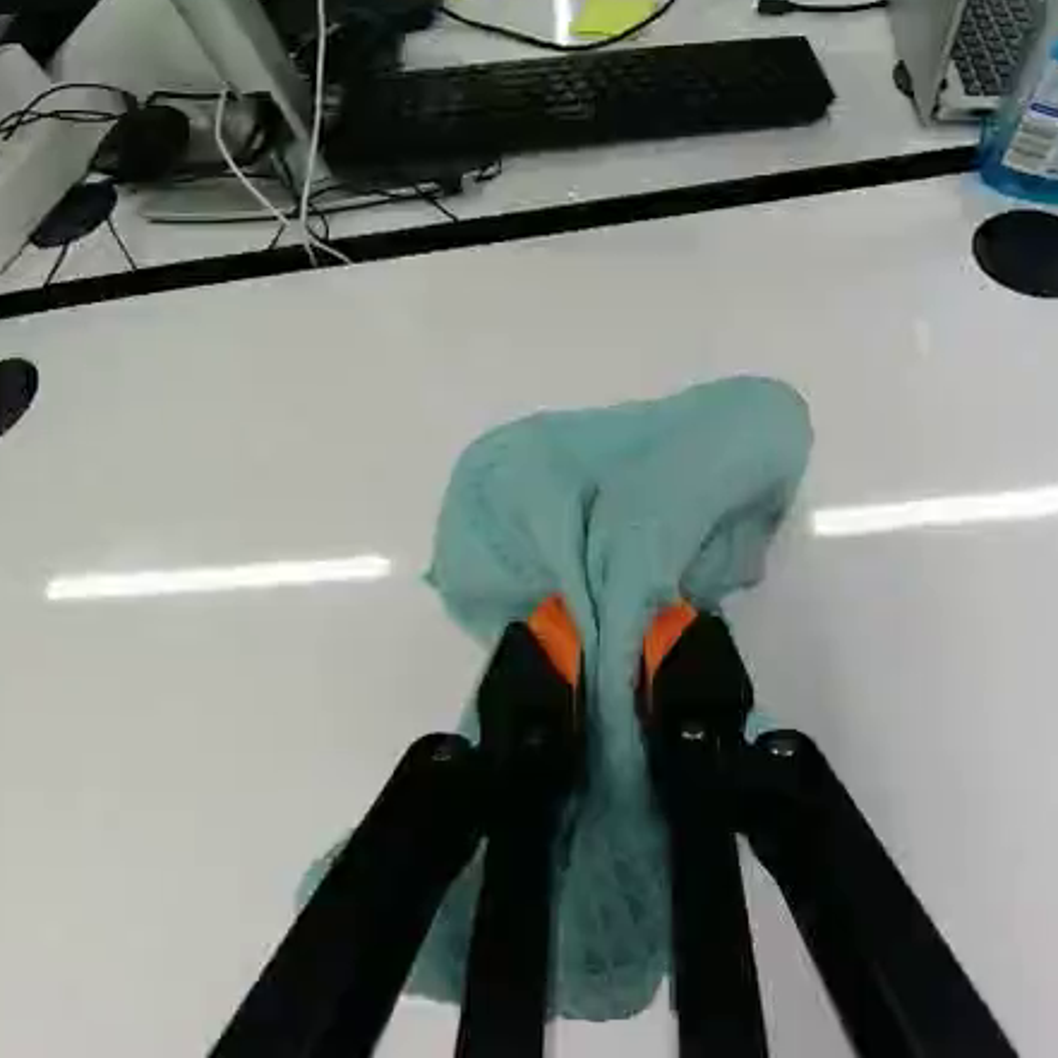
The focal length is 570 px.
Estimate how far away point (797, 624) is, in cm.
31.8
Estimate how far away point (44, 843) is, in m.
0.303
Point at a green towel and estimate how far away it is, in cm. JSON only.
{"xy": [629, 507], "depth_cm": 14.7}
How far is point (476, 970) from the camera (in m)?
0.085
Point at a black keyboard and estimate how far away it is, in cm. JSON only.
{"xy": [706, 87], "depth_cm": 49.4}
